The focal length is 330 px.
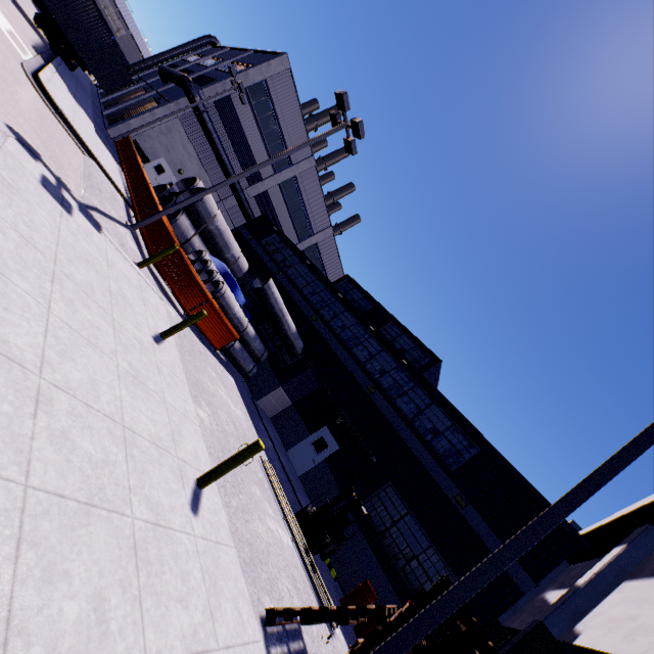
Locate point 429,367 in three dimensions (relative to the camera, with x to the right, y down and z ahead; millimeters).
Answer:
(6154, 2419, 19594)

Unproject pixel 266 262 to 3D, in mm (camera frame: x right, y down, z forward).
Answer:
(-4698, -5014, 25266)

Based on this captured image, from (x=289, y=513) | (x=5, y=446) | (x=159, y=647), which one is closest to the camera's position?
(x=5, y=446)

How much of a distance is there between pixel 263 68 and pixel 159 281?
917 inches

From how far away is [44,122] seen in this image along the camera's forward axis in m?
10.1

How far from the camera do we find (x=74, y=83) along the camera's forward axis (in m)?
20.5

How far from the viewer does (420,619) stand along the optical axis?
12.2 feet

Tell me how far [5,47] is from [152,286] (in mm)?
9679

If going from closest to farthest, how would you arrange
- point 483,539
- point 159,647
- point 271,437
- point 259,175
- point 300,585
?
1. point 159,647
2. point 300,585
3. point 483,539
4. point 271,437
5. point 259,175

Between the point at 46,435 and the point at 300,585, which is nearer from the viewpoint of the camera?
the point at 46,435

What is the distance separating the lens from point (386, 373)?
16.7m

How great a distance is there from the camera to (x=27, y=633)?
2047 mm

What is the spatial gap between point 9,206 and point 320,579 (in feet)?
34.1

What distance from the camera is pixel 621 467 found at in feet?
13.6

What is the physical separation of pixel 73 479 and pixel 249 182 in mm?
31919

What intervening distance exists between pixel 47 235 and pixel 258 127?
2796 cm

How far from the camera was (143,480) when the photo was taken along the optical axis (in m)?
4.06

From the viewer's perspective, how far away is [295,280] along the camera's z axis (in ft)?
76.2

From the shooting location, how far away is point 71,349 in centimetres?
418

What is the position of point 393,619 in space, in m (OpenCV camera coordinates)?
(0.99, 4.32, 4.83)

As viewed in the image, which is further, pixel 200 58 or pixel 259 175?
pixel 200 58

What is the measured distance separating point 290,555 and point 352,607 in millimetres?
3601

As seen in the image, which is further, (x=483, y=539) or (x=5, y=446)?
(x=483, y=539)
